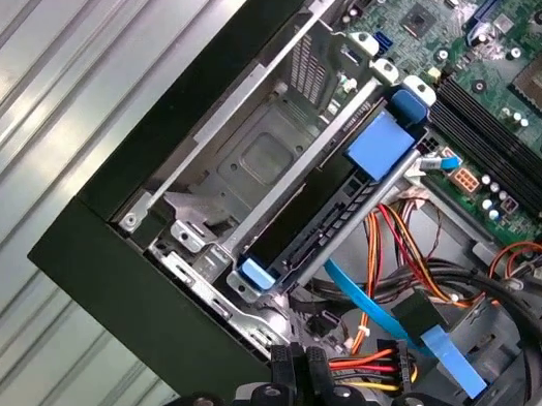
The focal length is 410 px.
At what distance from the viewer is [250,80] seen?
0.597 ft

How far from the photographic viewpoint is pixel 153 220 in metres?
0.182

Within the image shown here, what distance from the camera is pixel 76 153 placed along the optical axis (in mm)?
357

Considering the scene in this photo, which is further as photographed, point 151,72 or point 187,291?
point 151,72

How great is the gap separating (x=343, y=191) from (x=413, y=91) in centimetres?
5.6

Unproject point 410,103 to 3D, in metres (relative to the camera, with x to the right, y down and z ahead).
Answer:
(0.063, -0.045, 0.184)

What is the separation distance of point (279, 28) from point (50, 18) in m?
0.279

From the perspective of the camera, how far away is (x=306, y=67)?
266 millimetres

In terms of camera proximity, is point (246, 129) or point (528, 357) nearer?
point (528, 357)

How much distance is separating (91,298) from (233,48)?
12.5 centimetres

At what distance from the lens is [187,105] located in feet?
0.579

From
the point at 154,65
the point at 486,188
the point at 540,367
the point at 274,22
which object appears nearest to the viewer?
the point at 274,22

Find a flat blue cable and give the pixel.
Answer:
[379,309]

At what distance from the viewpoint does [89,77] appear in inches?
14.01

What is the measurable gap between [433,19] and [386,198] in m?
0.150

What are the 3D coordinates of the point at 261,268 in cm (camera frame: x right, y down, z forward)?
(-0.4, 3.0, 18.9)

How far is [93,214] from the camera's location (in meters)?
0.178

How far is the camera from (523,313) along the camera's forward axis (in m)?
0.255
